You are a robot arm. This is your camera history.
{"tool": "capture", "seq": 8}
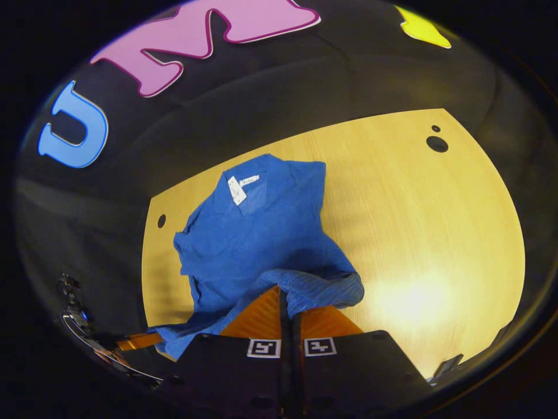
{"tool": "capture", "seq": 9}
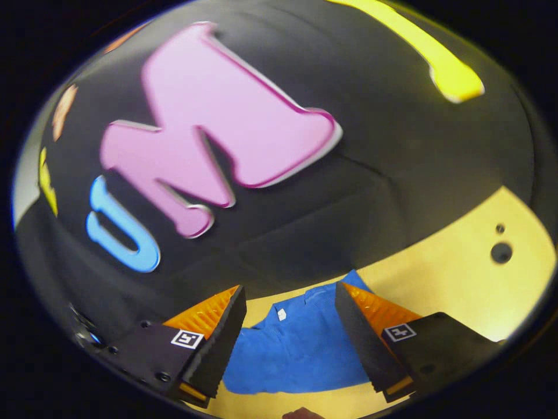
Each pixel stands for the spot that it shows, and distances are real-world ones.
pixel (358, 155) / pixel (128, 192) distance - 424 mm.
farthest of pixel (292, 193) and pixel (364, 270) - Pixel (364, 270).
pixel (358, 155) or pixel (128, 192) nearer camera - Pixel (358, 155).
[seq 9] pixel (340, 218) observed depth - 283 mm.
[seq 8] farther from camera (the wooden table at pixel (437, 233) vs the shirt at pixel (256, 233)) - The shirt.
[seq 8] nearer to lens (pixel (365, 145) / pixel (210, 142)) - Pixel (365, 145).
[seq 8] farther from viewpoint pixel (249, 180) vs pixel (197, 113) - Pixel (249, 180).
